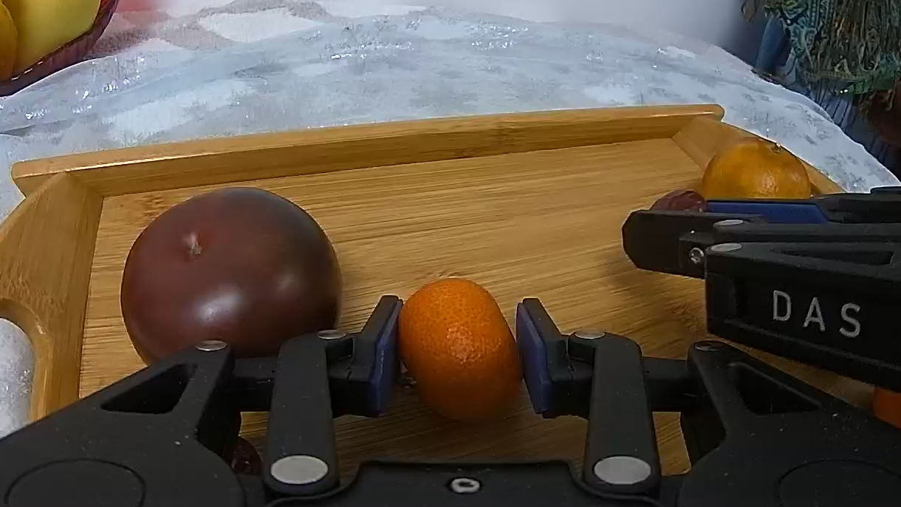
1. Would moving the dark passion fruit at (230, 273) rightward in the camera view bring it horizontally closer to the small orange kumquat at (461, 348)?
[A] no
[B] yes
B
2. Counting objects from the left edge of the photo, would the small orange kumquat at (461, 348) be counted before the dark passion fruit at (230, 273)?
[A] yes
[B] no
B
